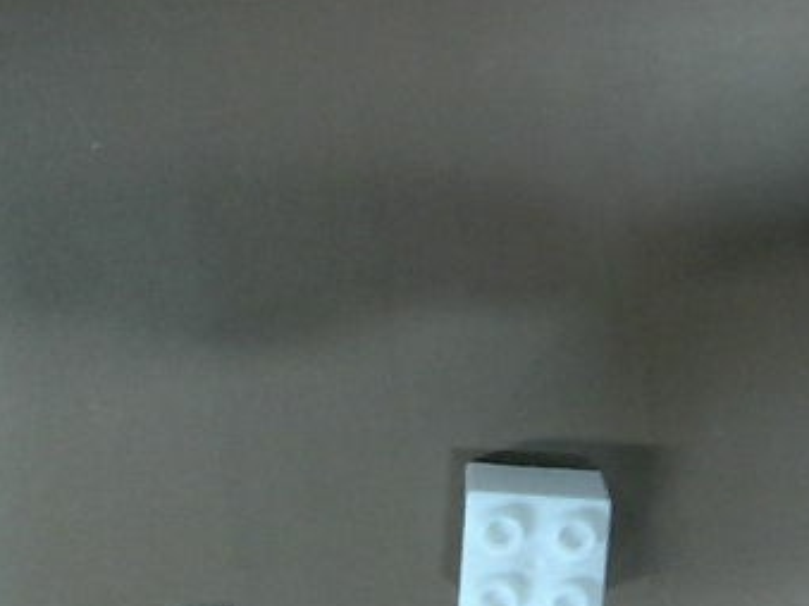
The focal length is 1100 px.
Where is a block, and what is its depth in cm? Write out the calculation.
Location: (533, 521)
Opposite edges: (464, 545), (607, 554)
Apparent size = √((607 − 464)² + (554 − 545)²) = 143 px
Actual size ≈ 3.1 cm
Depth = focal length × actual size ÷ apparent size = 1100 × 3.1 ÷ 143 = 23.8 cm
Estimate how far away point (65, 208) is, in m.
0.24
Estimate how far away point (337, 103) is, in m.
0.24
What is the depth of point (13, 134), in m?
0.24
